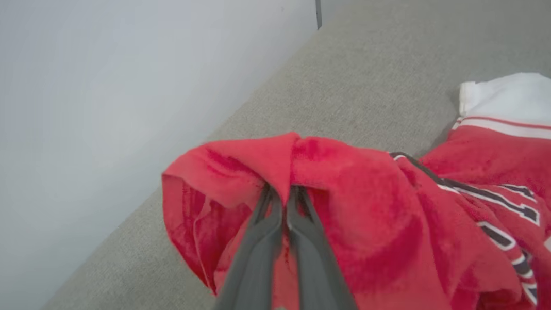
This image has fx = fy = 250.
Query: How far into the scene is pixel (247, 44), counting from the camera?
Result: About 416 mm.
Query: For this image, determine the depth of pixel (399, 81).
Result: Roughly 292 mm from the viewpoint.
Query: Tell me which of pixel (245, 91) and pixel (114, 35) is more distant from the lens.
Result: Pixel (245, 91).
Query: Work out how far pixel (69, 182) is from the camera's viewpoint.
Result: Approximately 349 mm.
